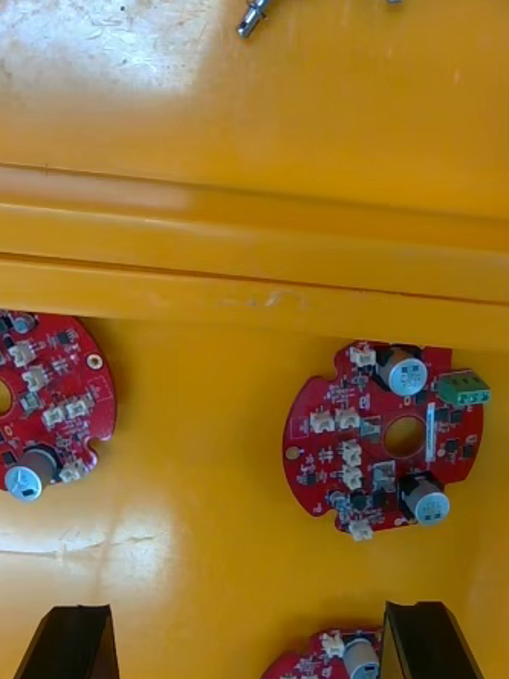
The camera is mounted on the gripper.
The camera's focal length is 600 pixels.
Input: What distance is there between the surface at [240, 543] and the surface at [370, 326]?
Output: About 14.5 cm
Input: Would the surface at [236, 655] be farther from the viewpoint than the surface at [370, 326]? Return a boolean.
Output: True
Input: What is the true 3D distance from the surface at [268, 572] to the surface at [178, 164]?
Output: About 19.0 cm
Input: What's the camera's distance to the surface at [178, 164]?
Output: About 22.8 cm
